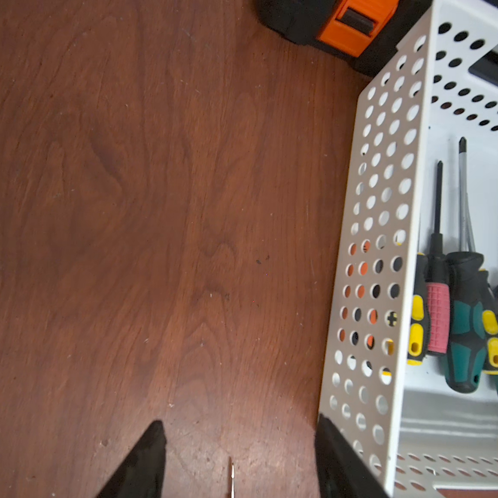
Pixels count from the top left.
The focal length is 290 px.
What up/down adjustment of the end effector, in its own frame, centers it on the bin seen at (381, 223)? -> 2.5 centimetres up.
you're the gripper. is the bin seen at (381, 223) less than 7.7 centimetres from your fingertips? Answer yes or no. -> No.
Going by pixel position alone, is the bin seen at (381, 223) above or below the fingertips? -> Above.
